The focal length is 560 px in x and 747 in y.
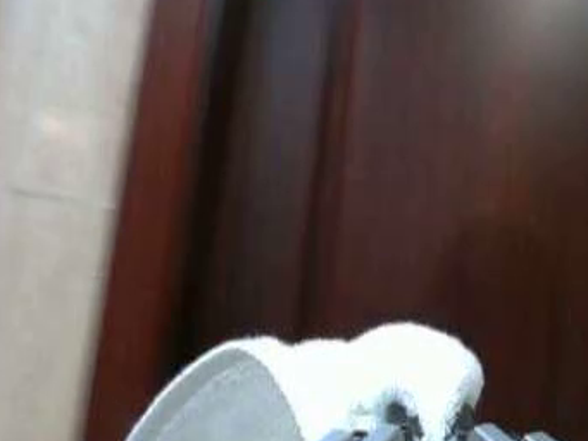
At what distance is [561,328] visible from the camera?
26.43 inches

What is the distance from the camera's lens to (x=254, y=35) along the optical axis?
2.484 ft

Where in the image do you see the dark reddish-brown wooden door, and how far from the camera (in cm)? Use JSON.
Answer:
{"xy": [530, 157], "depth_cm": 71.6}

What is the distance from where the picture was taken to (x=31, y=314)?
66.1cm

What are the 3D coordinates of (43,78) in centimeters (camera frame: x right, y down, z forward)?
(-28.2, -12.3, 71.6)

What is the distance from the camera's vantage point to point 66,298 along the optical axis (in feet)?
2.161

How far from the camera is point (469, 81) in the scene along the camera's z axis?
0.749m

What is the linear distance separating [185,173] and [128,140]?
77 millimetres

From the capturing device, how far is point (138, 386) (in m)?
0.606

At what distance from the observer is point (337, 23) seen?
77.2cm

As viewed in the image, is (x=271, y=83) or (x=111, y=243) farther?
(x=271, y=83)

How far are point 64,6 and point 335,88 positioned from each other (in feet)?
1.085

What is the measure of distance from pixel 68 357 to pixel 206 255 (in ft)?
0.526

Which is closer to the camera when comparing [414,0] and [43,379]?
[43,379]

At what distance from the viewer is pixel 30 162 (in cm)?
69.7

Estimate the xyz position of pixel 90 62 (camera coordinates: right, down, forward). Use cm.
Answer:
(-23.0, -13.7, 71.2)

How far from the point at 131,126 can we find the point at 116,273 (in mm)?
129
